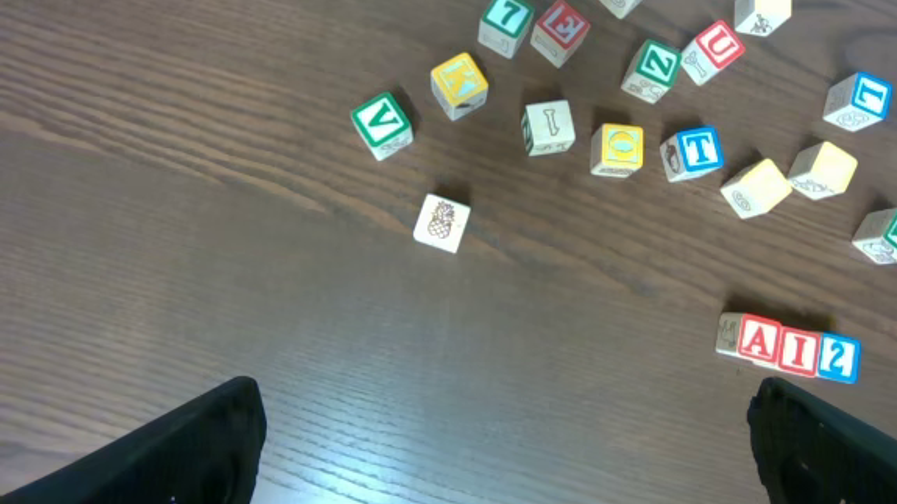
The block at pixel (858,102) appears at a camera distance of 15 inches.
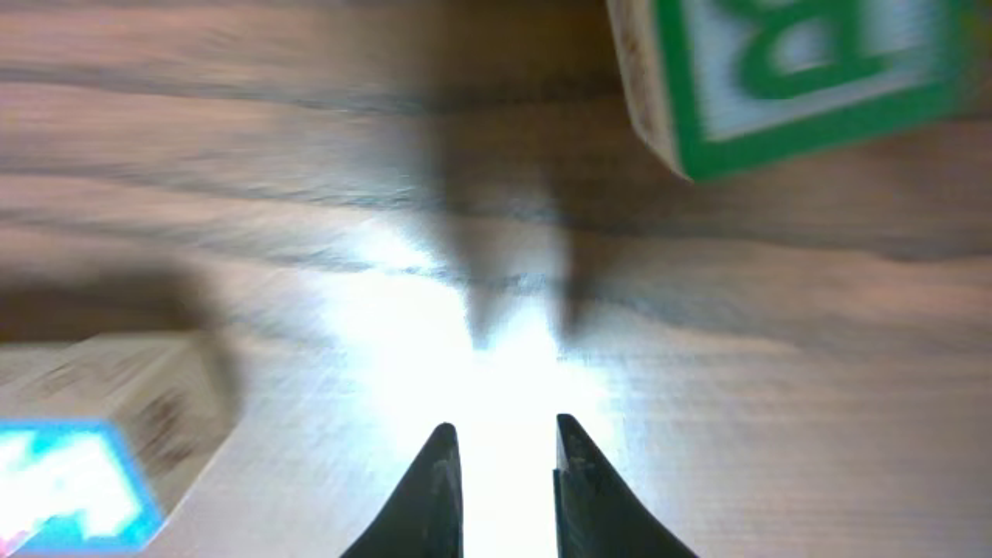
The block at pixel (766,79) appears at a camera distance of 2 inches.
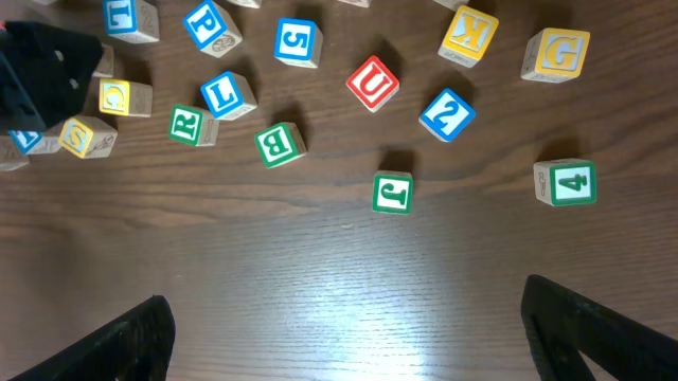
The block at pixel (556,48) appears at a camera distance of 9 inches.
